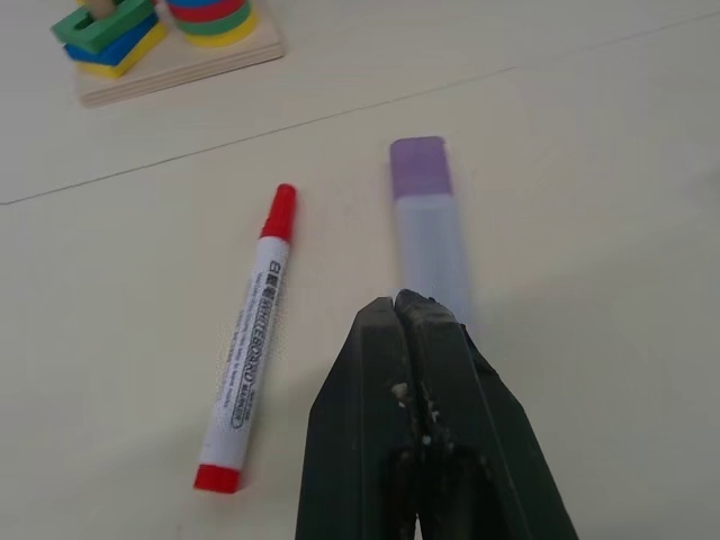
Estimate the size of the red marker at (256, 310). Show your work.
Actual span ≈ 13.4 cm
Edge pixels: (215, 492), (285, 184)
Span in pixels = √((285 − 215)² + (492 − 184)²) = 316 px
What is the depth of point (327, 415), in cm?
6.5
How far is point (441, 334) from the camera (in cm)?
7.4
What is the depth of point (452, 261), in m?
0.187
